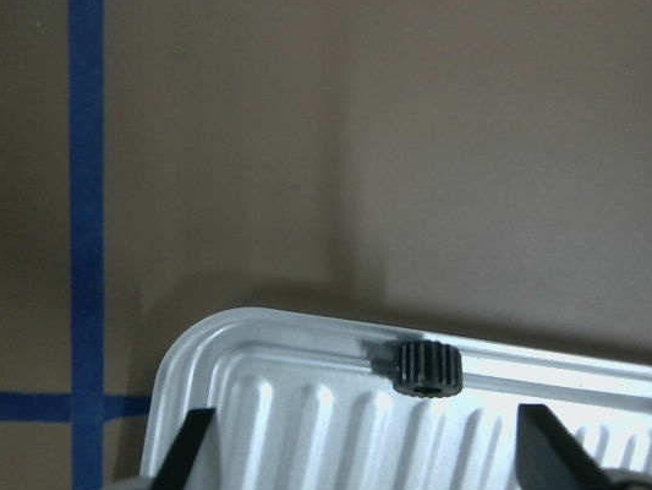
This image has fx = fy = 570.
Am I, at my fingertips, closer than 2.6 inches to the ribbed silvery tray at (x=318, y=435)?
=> yes
